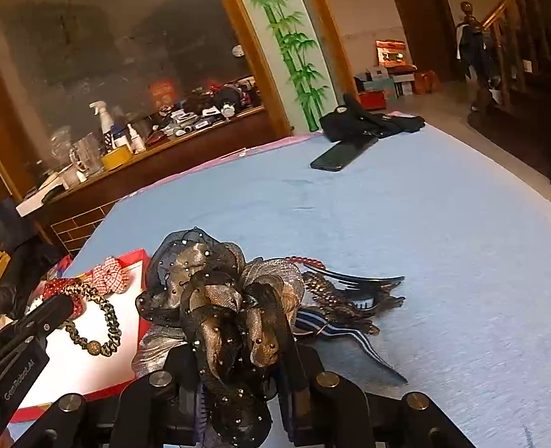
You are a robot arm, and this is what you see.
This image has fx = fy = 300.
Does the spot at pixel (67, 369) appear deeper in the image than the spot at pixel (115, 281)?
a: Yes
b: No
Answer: b
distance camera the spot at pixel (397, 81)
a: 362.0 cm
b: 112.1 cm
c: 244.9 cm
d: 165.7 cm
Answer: a
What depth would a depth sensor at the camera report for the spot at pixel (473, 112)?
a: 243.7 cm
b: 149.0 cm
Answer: a
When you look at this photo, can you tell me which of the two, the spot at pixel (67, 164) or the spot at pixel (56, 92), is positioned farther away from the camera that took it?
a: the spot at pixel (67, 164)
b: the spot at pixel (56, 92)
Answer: a
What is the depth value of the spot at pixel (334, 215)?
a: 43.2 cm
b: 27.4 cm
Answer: a
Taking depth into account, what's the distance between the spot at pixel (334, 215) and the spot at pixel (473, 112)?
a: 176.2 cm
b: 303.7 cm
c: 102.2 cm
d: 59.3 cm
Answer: b
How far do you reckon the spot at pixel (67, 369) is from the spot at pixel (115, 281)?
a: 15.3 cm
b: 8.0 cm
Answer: a
